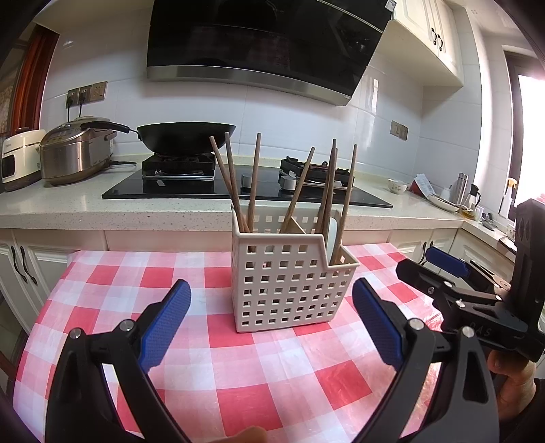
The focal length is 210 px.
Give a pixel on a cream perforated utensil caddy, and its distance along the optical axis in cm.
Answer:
(290, 290), 22.8 cm

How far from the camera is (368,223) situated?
47.8 centimetres

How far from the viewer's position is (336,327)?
268 millimetres

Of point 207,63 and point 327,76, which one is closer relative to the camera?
point 207,63

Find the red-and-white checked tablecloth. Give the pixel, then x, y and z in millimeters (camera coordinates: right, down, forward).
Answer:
(238, 375), at (-36, 166, 186)

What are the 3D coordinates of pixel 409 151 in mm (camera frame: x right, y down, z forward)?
(950, -500, 1158)

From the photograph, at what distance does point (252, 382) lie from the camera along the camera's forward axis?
7.08 inches

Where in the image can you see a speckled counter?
(68, 204)

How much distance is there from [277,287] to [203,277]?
17.0cm

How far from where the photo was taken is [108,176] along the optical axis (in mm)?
528

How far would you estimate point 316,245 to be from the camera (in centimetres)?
20.5

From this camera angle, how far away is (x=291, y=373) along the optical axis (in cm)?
19.6

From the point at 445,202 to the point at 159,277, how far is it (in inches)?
46.21

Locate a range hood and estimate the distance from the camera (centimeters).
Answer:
(266, 44), 57.2 centimeters

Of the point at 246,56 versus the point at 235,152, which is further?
the point at 235,152

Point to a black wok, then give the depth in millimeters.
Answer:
(187,136), 463 millimeters

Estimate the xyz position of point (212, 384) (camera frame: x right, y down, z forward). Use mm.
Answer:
(-62, 170, 169)

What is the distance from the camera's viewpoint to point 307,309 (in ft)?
0.818

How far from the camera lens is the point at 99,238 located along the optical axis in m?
0.329

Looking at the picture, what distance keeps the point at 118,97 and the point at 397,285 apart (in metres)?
1.191

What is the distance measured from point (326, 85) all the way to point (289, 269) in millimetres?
875

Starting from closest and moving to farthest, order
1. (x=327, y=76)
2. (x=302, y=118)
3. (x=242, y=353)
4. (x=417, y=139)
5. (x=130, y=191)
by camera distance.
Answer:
1. (x=242, y=353)
2. (x=130, y=191)
3. (x=327, y=76)
4. (x=302, y=118)
5. (x=417, y=139)
